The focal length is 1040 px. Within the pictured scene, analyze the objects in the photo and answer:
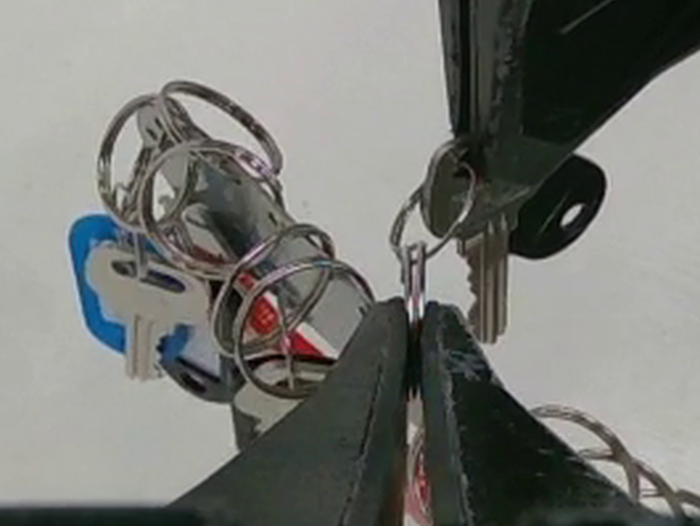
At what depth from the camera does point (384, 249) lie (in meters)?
0.40

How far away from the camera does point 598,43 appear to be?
0.14 metres

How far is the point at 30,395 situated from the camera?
0.39m

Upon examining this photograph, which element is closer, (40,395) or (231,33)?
(40,395)

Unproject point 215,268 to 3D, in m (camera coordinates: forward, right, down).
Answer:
(0.178, -0.023, 0.001)

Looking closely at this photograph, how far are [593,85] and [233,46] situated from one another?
12.77 inches

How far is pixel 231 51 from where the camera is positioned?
454 millimetres

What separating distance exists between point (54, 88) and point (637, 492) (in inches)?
11.56

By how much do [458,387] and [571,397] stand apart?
0.853 ft

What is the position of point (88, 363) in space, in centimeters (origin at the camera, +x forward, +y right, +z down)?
(38.9, -9.5, 3.6)

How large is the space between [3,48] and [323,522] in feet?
1.44

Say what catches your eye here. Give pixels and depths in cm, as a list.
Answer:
- black-headed key (550, 210): 18.8 cm

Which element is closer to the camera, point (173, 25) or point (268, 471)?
point (268, 471)

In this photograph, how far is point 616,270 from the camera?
380 millimetres

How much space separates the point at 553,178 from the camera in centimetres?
17.7

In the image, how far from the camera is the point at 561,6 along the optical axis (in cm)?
13.3

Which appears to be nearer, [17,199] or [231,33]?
[17,199]

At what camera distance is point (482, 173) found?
0.549 ft
